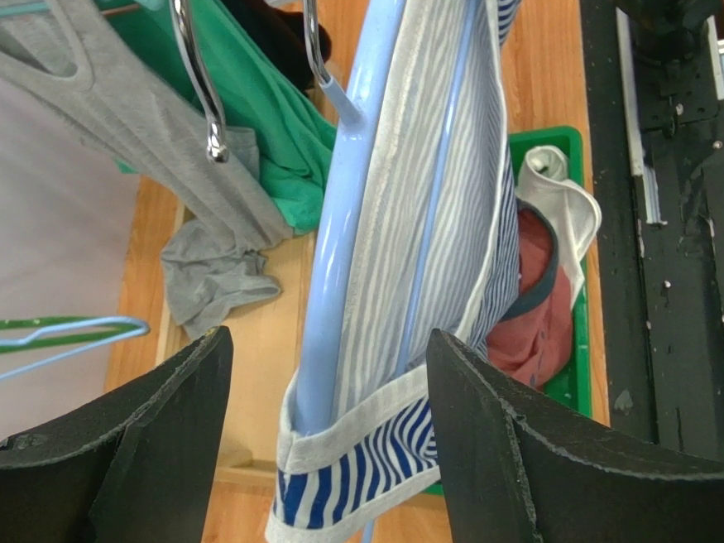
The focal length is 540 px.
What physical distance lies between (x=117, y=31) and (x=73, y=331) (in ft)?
1.611

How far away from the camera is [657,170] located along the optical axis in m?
0.574

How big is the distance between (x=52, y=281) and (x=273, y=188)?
380 millimetres

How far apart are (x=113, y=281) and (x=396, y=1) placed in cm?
81.2

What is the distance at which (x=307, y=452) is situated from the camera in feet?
0.473

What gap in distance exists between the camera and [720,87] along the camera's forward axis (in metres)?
0.570

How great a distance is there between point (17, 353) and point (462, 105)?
0.710m

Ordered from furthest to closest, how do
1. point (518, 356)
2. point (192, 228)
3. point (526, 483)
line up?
point (192, 228), point (518, 356), point (526, 483)

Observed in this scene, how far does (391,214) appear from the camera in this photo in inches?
6.85

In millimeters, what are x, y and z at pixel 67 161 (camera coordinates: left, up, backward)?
(448, 167, -789)

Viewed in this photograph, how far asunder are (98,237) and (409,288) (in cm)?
76.8

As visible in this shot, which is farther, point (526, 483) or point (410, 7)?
point (410, 7)

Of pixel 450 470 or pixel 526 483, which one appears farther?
pixel 450 470

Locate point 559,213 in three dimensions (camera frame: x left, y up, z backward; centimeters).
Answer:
(-19.3, 5.7, -53.8)

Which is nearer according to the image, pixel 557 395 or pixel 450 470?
pixel 450 470

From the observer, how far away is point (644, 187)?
57.7cm

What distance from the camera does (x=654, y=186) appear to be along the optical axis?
0.574 meters

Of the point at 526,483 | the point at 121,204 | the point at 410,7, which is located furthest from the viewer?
the point at 121,204

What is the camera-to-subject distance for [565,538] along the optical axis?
0.210 feet

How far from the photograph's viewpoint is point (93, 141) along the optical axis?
0.597 m

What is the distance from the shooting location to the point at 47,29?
17.38 inches

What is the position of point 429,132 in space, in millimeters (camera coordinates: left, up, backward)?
(-25, 52, -203)

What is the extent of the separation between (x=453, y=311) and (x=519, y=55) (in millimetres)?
538
